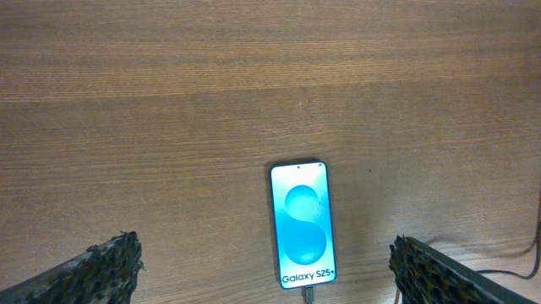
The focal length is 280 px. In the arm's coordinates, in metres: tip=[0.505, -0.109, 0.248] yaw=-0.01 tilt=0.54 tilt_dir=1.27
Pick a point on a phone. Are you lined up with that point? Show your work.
Phone: at (299, 180)
Going straight down, the gripper lands at: (236, 190)
Error right in the image ≈ 0.081 m
Error up in the image ≈ 0.014 m
Image right, in the arm's axes = (cos(yaw), sin(yaw)) = (cos(-0.01), sin(-0.01)) = (1.000, -0.010)
Image up, in the arm's axes = (-sin(yaw), cos(yaw)) = (0.010, 1.000)
Move = error right × image right + error up × image up = 0.081 × (1.000, -0.010) + 0.014 × (0.010, 1.000) = (0.081, 0.013) m
New position = tip + move = (0.505, -0.109) + (0.081, 0.013) = (0.586, -0.096) m
Length of the move = √(0.081² + 0.013²) = 0.082 m
Lined up (within 0.02 m)? 0.082 ≥ 0.02, so no
